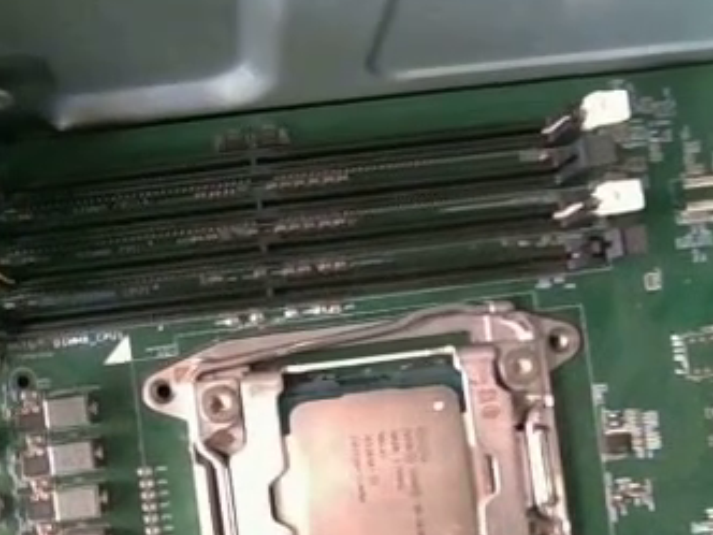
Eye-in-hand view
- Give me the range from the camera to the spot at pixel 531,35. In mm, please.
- 197 millimeters
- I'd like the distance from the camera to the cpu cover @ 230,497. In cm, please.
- 18.5 centimeters
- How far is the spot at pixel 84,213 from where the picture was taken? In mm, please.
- 197 millimeters
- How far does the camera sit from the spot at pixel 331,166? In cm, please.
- 20.5 centimeters
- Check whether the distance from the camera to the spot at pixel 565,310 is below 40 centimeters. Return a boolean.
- true
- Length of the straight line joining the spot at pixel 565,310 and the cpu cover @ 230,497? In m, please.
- 0.091 meters
